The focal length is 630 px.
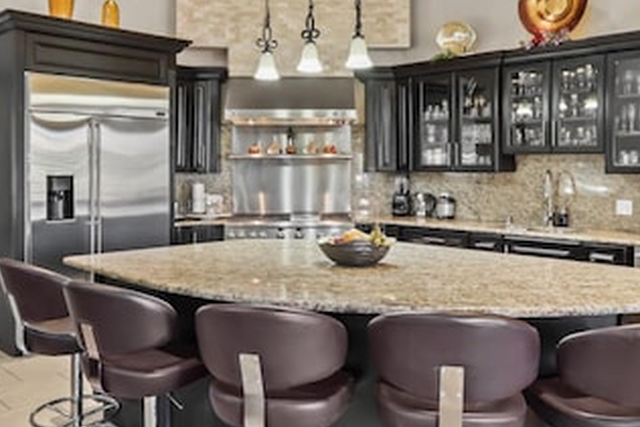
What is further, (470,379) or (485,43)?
(485,43)

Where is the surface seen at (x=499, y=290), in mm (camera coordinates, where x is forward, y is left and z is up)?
(2470, -696, -292)

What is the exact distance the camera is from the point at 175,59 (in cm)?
570

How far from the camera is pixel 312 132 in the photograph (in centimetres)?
653

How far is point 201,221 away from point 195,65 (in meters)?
1.59

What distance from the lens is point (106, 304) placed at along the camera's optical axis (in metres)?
2.34

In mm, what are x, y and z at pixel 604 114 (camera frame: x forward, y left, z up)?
(4771, -2186, 768)

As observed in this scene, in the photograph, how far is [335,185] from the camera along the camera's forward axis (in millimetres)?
6522

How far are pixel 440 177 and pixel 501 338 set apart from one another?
15.0ft

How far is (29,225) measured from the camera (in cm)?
490

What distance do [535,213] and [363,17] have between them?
247 cm

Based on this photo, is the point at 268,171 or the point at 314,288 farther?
the point at 268,171

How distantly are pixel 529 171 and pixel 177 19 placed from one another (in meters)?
3.64

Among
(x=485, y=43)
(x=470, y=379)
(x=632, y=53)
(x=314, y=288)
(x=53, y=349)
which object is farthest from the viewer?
(x=485, y=43)

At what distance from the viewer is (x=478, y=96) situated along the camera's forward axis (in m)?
5.61

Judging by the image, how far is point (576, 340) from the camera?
1.99 metres

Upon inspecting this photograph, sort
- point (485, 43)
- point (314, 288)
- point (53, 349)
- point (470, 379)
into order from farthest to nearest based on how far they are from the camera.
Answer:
1. point (485, 43)
2. point (53, 349)
3. point (314, 288)
4. point (470, 379)

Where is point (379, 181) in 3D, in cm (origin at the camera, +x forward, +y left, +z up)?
(653, -62, 35)

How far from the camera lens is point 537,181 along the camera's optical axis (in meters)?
5.59

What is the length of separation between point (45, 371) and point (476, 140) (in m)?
3.94

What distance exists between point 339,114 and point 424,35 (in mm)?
1267

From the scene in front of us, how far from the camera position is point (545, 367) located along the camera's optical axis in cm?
255

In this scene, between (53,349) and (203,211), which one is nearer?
(53,349)
